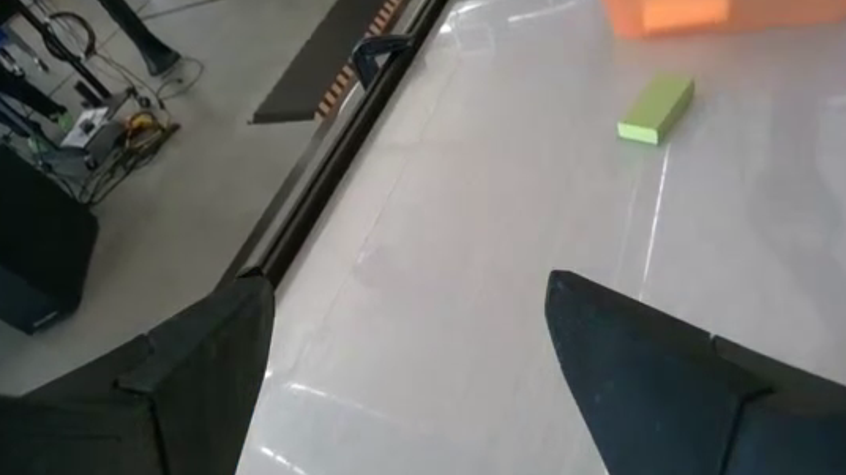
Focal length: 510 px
Operator: gripper to the green block: go left or go right?
Robot: Hmm, right.
Operator: The green block: still ahead of the fingertips after they advance 50 centimetres in the direction they face?
Robot: No.
